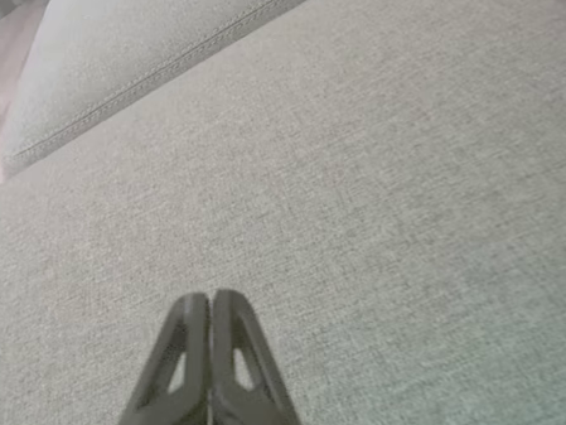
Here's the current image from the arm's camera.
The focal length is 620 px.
### How far away does point x=95, y=367 sit from the point where this was shot?
(a) 18.0 in
(b) 8.2 in
(b)

### Where along the depth axis is point x=431, y=107, counting from the camera?
(a) 4.9 in
(b) 9.3 in
(b)

### From where the camera is, is point x=332, y=238 the more distant one compared to point x=272, y=5?
(a) Yes
(b) No
(b)

### How far is point x=458, y=117 from me, looking through this camera?
(a) 32.7 in
(b) 17.1 in
(c) 4.6 in
(d) 8.9 in
(d)

